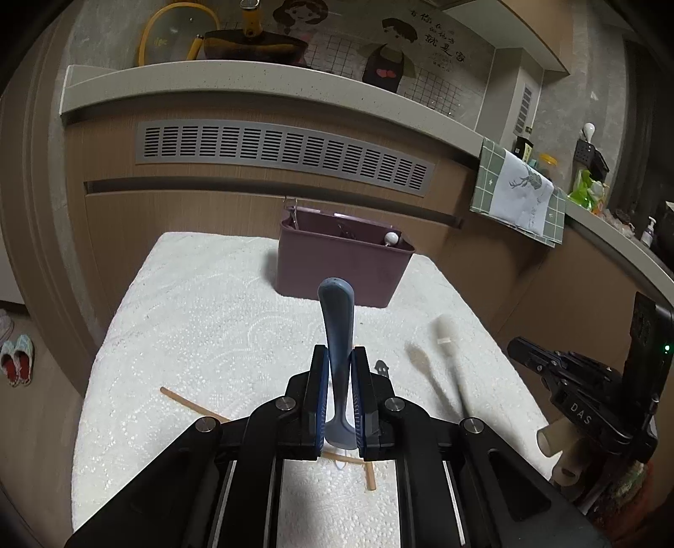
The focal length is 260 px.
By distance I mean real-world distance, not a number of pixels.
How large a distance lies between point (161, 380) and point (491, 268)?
2.842 ft

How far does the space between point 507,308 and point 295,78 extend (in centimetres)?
100.1

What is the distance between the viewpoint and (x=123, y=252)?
1.356 ft

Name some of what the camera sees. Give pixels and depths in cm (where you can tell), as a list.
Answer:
- maroon bin (341, 270): 35.3 cm
- loose chopstick (190, 405): 19.9 cm
- blue-grey spoon (337, 337): 10.1 cm
- beige spoon (447, 337): 37.9 cm
- dark metal utensil (382, 368)

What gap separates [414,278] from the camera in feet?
1.667

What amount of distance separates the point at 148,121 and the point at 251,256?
0.328 meters

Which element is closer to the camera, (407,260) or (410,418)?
(410,418)

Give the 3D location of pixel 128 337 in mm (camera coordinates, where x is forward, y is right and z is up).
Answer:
(227, -247, -62)

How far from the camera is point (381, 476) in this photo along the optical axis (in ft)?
0.619

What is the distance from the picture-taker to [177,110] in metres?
0.301

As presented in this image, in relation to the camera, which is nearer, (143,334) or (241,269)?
(143,334)

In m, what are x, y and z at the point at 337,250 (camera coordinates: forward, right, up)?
(0.334, 0.000, 0.045)

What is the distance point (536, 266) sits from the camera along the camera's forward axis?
732 millimetres

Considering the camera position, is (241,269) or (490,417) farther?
(241,269)

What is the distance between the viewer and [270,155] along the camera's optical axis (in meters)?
0.404

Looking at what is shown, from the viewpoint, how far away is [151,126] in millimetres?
299

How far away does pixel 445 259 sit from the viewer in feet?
2.154

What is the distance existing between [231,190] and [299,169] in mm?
133
